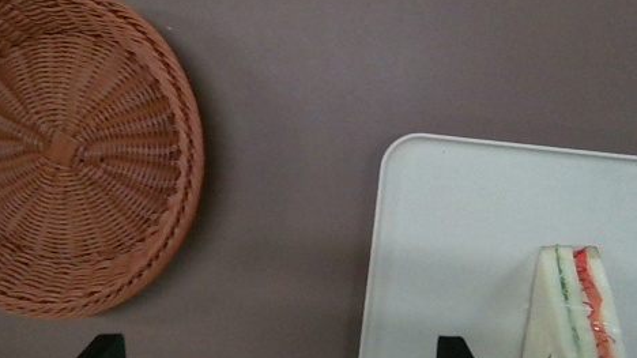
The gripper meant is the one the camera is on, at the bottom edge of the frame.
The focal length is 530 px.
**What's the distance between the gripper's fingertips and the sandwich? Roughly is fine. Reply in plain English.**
Close to 327 mm.

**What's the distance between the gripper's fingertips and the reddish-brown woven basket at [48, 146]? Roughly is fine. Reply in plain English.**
Close to 418 mm.

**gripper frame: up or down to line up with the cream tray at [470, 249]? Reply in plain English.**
It's down in the gripper's frame.

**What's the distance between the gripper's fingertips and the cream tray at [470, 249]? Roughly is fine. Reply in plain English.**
Close to 337 mm.

